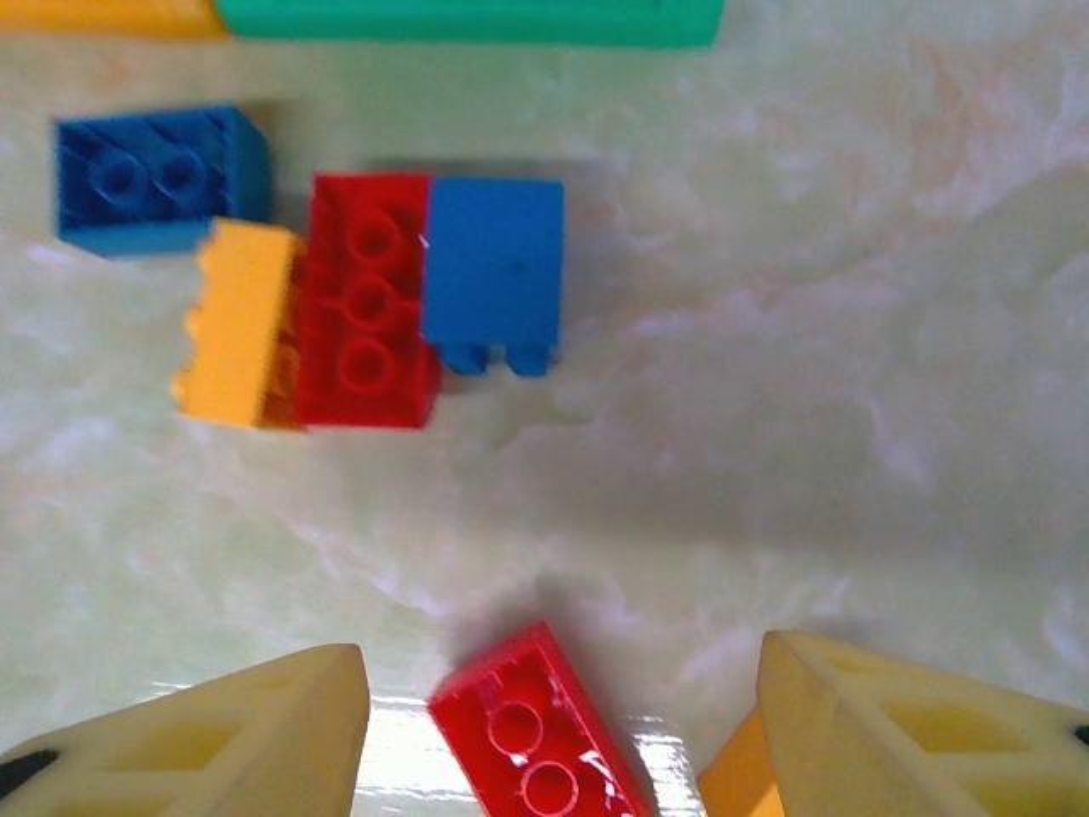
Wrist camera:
Prompt: Find the depth of the yellow lego at (240, 378). Answer in a sentence.
Response: The yellow lego at (240, 378) lies at roughly 6.1 inches from the camera.

Prompt: How wide is the blue lego at (145, 179) where the fingers would close on it? Answer in a sentence.
Response: The span of the blue lego at (145, 179) from edge to edge is 1.4 inches.

Prompt: what length is the yellow lego at (240, 378)
Answer in a sentence.
Response: The estimated length of the yellow lego at (240, 378) is 1.9 inches.

Prompt: the depth at the blue lego at (145, 179)? Answer in a sentence.
Response: Looking through the camera, the blue lego at (145, 179) is about 6.7 inches away.

